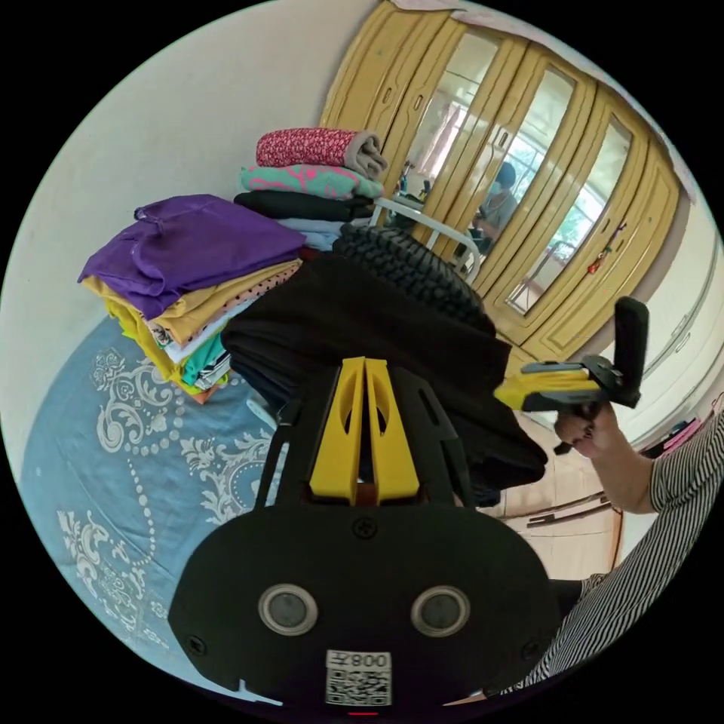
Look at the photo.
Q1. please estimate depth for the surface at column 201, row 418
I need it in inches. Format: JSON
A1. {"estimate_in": 16.2}

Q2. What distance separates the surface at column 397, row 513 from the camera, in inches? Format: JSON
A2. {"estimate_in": 2.0}

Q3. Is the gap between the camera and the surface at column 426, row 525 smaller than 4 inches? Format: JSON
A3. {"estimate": true}

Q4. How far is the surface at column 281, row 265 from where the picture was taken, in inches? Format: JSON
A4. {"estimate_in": 16.1}

